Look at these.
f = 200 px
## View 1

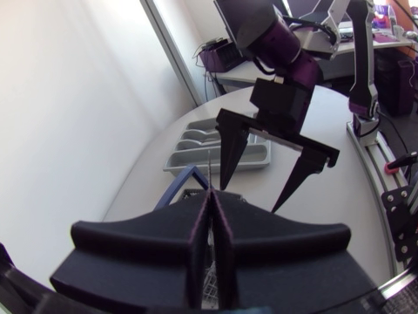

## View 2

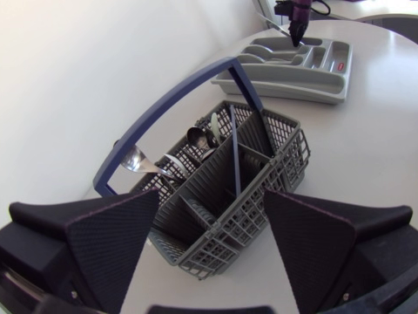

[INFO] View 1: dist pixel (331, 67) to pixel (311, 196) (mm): 2002
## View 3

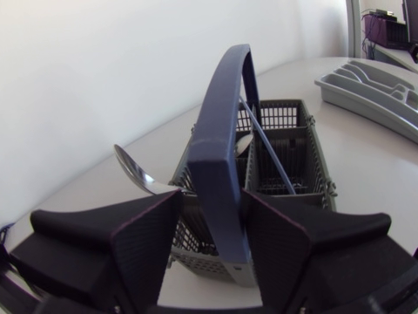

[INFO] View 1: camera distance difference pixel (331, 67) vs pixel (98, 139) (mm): 972
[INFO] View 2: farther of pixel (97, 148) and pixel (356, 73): pixel (97, 148)
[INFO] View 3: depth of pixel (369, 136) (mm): 310
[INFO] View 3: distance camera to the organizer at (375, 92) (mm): 338
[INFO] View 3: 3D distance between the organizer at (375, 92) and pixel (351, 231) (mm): 514
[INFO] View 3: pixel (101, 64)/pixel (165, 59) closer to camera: pixel (101, 64)
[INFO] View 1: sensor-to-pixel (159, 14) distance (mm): 780
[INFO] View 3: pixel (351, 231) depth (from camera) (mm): 36
